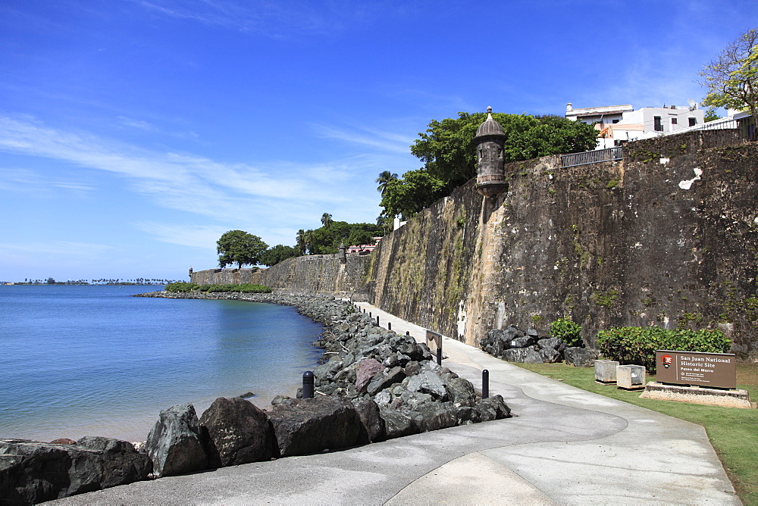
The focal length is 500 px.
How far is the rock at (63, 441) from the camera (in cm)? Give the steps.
Edge pixels: (50, 441), (76, 443)
Physical span ~ 36.9 cm
Span in pixels = sqrt((76 - 50)**2 + (443 - 441)**2) = 26 px
Depth = focal length * physical span / span in pixels = 500 * 36.9 / 26 = 709.6 cm
